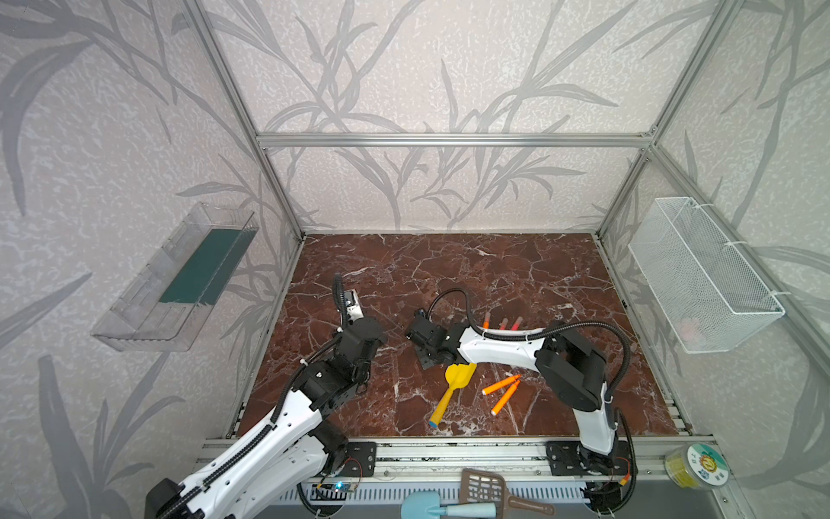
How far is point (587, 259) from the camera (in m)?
1.164
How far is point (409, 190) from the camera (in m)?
1.140
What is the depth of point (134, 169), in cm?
59.9
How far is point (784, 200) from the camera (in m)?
0.628
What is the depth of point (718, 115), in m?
0.773
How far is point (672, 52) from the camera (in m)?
0.807
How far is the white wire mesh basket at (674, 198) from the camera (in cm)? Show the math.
True size ≈ 9.3 cm
Edges: (655, 197), (693, 199)
Size in the image = √((693 - 655)² + (199 - 197)²) = 38 px
Focal length ≈ 320 px
Distance = focal length × true size / size in the image = 320 × 9.3 / 38 = 78.3 cm
